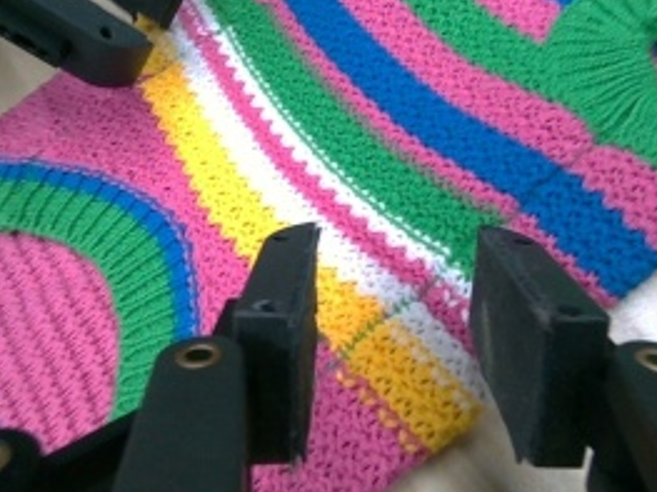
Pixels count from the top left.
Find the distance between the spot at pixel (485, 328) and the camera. around 3.5 in
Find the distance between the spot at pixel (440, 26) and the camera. around 6.0 in
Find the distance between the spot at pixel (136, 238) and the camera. around 5.9 in
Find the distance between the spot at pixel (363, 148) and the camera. around 5.6 in
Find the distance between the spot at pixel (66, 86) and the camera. around 7.0 in
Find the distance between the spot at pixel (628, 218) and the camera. around 4.7 in
